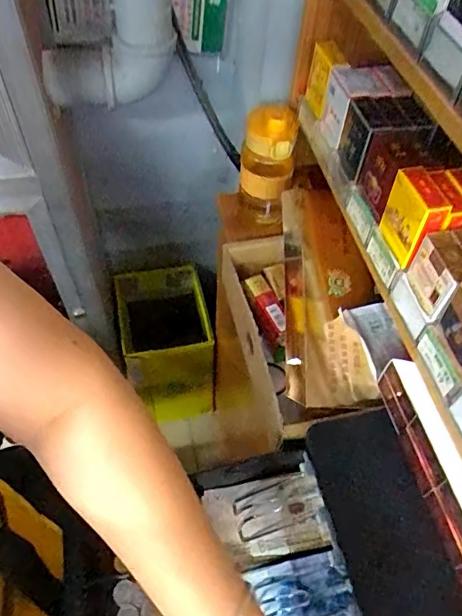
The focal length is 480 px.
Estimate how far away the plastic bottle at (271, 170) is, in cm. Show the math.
Edge pixels: (274, 102), (261, 224)
Real size ≈ 17.7 cm
Size in pixels = √((274 - 261)² + (224 - 102)²) = 123 px
Distance = focal length × real size / size in pixels = 480 × 17.7 / 123 = 69.1 cm
